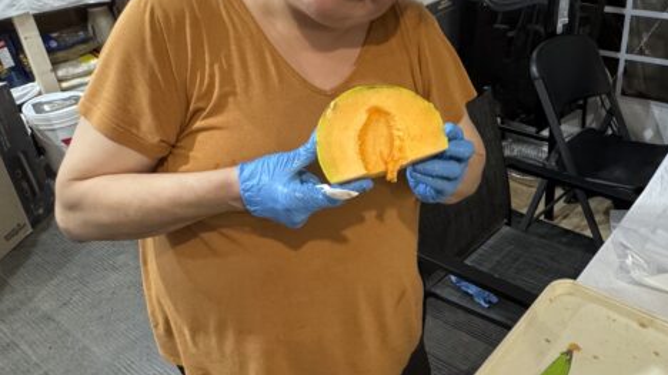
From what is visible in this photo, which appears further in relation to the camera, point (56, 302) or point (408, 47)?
point (56, 302)

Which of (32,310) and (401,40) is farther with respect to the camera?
(32,310)

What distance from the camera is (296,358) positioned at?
1.00 metres

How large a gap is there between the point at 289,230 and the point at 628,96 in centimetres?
256

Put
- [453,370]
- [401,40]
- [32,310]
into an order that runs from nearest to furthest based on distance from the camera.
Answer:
1. [401,40]
2. [453,370]
3. [32,310]

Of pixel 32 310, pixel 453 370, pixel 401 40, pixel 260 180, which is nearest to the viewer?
pixel 260 180

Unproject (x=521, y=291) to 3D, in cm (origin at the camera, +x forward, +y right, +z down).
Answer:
(129, 47, 25)

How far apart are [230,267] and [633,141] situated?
2.07 m

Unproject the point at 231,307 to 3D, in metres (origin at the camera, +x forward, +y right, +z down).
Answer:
(0.95, -0.15, 0.19)

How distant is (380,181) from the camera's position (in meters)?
0.95

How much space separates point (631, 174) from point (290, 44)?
68.4 inches

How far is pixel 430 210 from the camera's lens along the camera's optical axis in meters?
1.57

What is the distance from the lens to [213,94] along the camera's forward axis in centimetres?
86

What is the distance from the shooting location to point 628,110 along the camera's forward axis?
9.14 ft

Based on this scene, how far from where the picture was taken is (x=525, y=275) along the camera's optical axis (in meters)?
1.75

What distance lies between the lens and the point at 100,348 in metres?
2.33

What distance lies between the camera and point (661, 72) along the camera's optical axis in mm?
2575

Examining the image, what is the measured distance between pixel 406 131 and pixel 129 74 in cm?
39

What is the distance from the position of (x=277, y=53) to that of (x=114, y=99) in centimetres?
23

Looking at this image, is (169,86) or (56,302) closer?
(169,86)

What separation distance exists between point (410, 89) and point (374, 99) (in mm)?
154

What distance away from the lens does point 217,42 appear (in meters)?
0.85

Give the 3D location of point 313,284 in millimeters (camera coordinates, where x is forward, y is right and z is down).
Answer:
(943, -23, 159)
